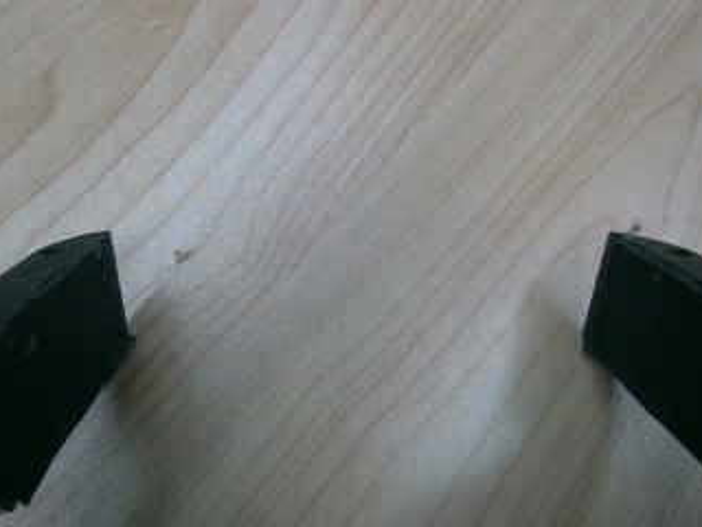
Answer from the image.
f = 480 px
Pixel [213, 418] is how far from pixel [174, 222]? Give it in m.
0.044
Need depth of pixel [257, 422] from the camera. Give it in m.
0.090
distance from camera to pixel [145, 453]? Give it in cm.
8.7
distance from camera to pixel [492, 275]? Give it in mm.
105
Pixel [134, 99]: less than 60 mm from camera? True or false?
False
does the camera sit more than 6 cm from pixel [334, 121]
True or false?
True
